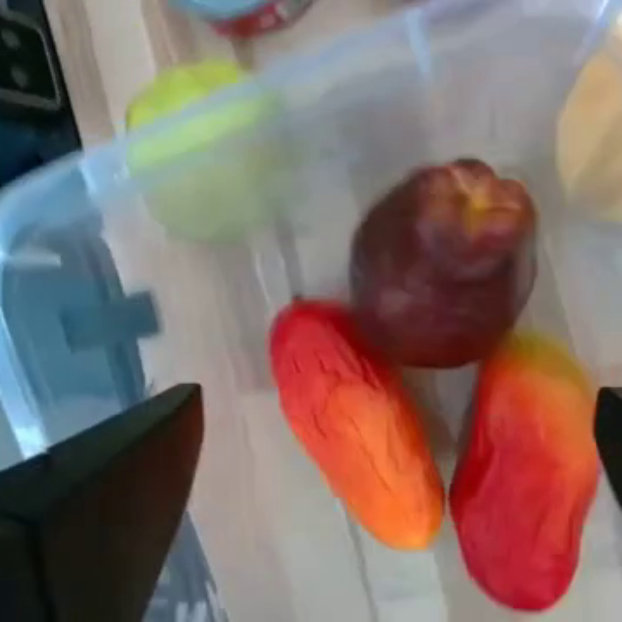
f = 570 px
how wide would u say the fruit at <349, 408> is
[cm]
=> Around 5.0 centimeters across.
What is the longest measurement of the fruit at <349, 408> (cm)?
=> It measures roughly 11.7 centimeters.
